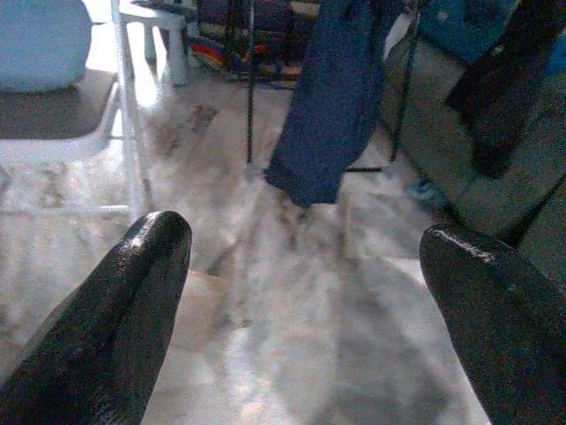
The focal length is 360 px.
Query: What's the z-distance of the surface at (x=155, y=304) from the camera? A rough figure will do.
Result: ~8cm
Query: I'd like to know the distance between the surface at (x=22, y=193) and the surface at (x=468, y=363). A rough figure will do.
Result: ~124cm
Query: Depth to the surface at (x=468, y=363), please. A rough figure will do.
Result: ~8cm
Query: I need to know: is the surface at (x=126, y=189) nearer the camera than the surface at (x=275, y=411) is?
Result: no
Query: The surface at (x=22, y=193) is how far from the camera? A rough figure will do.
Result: ~103cm
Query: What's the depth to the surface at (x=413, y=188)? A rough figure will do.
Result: ~130cm
